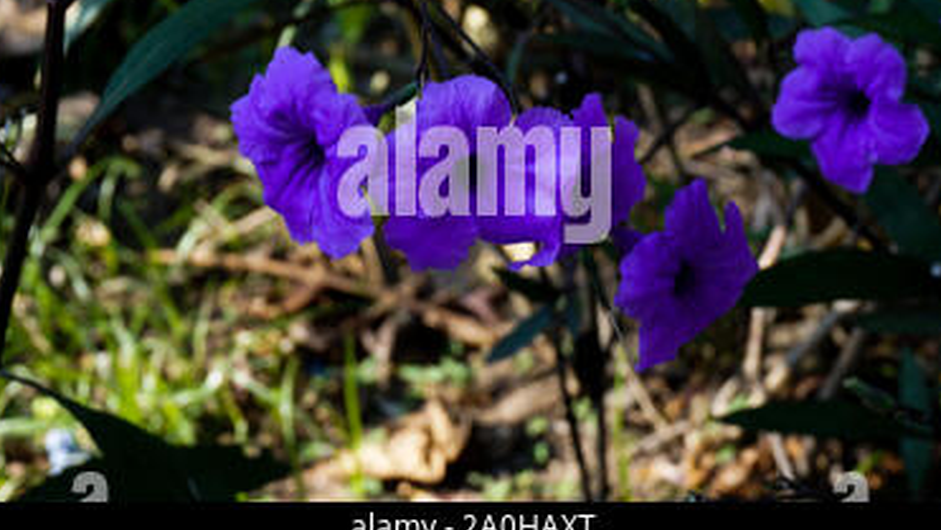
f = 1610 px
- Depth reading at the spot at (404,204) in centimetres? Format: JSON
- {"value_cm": 29.2}
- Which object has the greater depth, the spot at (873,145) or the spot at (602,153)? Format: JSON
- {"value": "spot at (873,145)"}
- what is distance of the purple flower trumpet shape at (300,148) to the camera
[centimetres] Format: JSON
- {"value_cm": 31.7}
